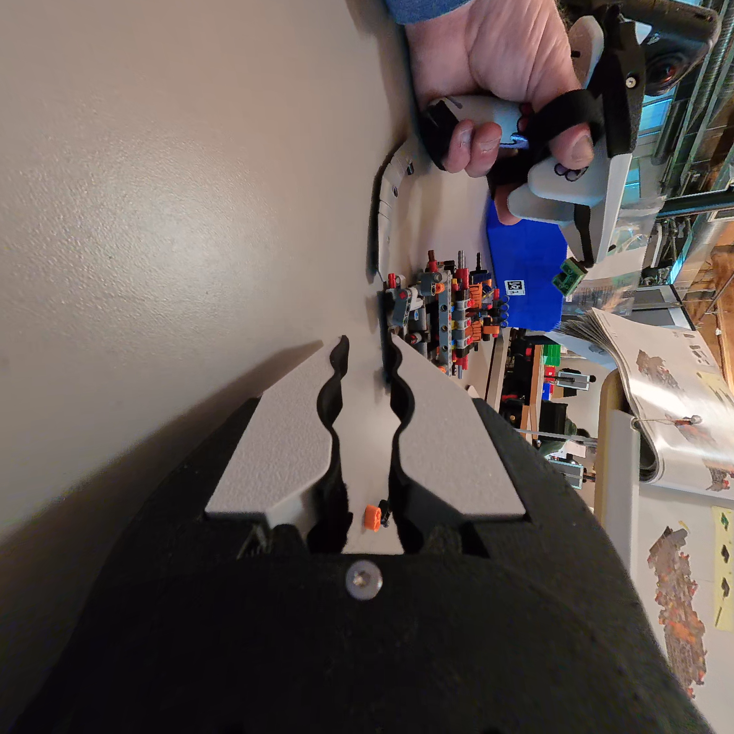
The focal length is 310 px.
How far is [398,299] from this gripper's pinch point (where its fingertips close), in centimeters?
4.8

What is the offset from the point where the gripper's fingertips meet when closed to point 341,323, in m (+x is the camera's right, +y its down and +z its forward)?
(-0.014, -0.009, 0.015)

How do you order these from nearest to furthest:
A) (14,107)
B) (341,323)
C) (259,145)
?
(14,107) → (259,145) → (341,323)

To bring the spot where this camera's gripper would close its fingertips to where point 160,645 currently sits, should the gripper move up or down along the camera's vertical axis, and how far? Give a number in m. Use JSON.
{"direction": "down", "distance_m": 0.053}

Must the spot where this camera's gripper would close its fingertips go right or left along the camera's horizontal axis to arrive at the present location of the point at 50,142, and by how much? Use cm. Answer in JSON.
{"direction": "left", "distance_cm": 7.2}

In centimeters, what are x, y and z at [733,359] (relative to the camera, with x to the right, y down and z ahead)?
(539.5, -11.5, 452.9)

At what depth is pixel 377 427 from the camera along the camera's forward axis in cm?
21.1

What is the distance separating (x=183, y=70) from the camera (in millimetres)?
92

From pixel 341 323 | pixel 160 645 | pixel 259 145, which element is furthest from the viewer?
pixel 341 323

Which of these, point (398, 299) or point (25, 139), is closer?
point (25, 139)

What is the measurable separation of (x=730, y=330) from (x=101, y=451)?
23.744 ft

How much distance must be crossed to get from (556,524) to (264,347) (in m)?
0.11

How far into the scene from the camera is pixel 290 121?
0.419ft

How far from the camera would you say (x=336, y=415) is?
11.9cm

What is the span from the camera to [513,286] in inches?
20.93

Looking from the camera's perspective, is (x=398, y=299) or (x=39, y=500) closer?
(x=39, y=500)

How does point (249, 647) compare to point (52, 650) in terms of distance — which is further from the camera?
point (52, 650)

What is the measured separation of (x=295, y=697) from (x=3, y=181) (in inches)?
4.22

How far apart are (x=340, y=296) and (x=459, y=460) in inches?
4.52

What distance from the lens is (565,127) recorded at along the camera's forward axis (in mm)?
190

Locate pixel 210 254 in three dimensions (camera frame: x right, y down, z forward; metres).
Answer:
(-0.052, -0.038, 0.103)

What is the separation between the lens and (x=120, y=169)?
81mm

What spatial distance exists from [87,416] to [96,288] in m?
0.03

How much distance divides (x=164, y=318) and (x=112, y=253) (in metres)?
0.02

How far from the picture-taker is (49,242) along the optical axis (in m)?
0.07

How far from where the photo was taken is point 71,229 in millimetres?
73

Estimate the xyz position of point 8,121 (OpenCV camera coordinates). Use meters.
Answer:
(-0.075, -0.051, 0.064)
